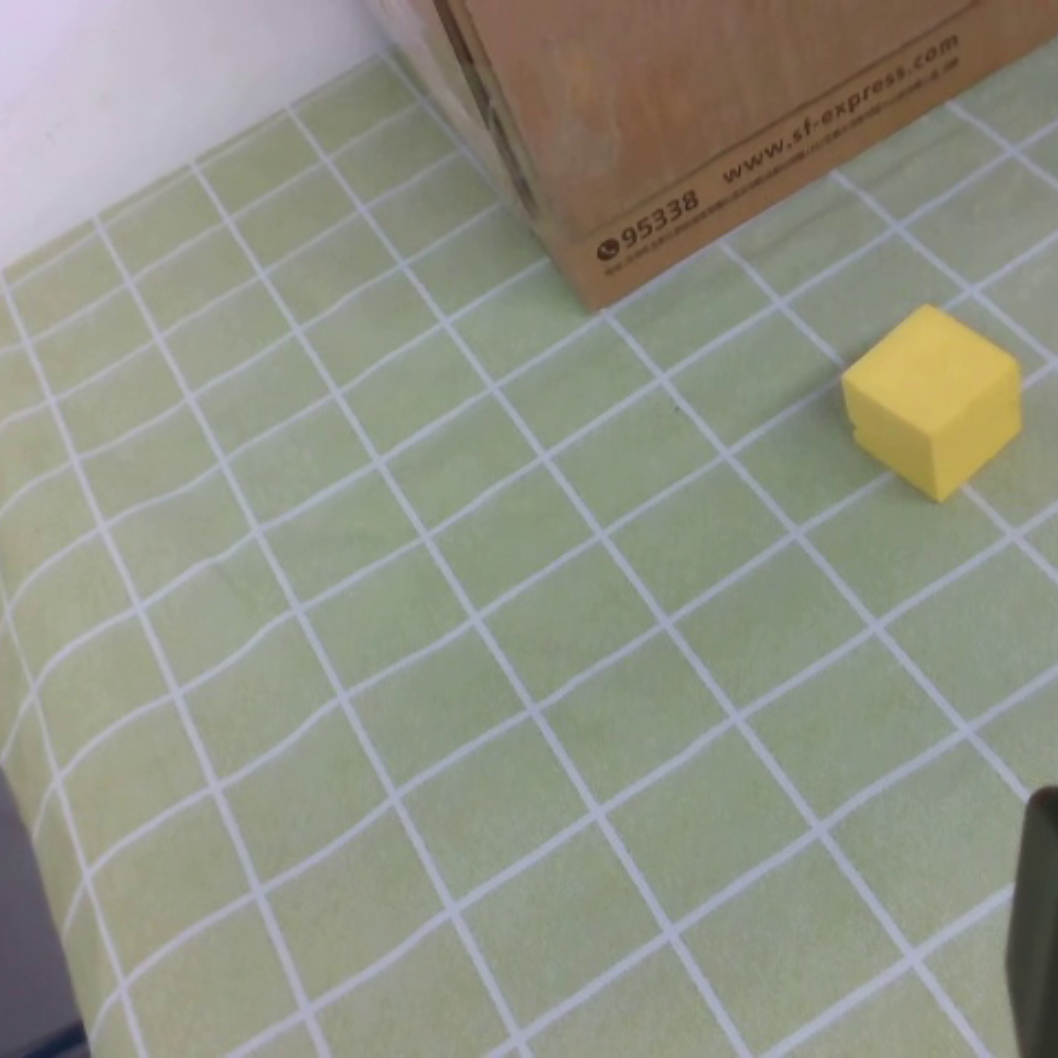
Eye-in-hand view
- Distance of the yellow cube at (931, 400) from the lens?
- 38.1 centimetres, roughly.
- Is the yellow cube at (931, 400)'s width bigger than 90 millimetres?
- No.
